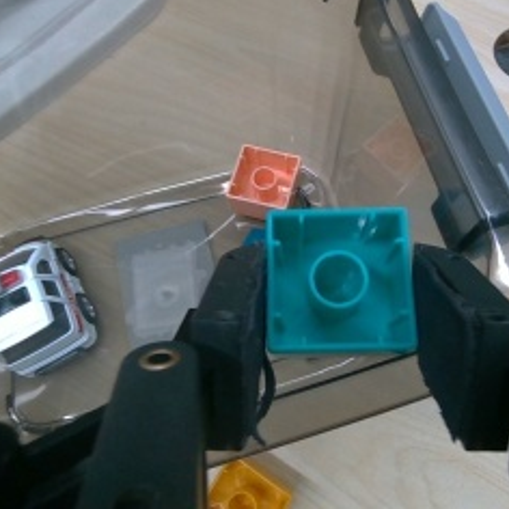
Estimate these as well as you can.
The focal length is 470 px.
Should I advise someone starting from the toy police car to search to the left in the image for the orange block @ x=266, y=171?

no

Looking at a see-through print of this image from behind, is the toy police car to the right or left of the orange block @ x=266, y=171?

right

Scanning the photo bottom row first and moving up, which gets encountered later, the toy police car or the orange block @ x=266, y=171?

the orange block

